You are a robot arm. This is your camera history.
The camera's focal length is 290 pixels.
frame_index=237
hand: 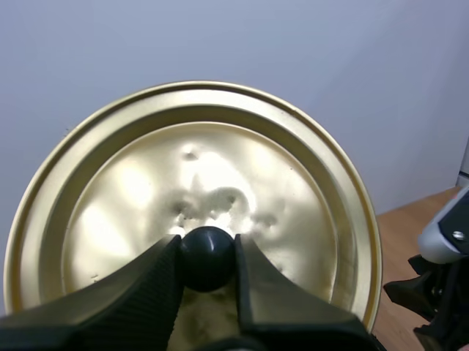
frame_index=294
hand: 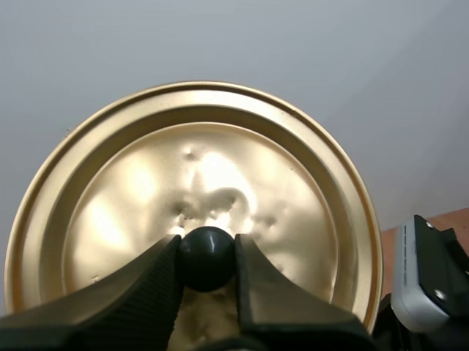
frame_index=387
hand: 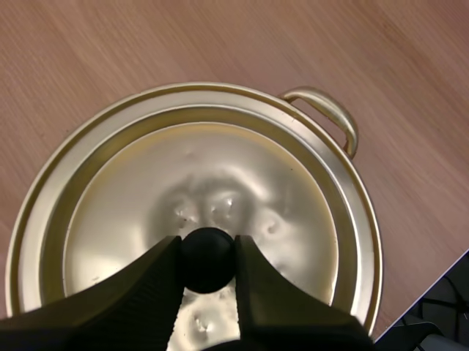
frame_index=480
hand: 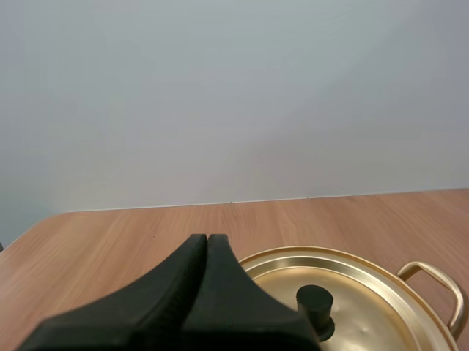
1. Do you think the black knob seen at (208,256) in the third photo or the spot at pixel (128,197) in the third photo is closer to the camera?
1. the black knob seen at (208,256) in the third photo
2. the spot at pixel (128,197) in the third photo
1.
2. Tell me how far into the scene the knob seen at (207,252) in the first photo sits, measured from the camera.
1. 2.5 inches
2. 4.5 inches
2.
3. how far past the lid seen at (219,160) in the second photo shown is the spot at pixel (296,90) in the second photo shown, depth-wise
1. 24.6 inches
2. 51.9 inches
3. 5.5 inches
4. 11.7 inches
4.
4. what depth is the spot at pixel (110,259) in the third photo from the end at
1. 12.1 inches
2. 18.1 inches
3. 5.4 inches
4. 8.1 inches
3.
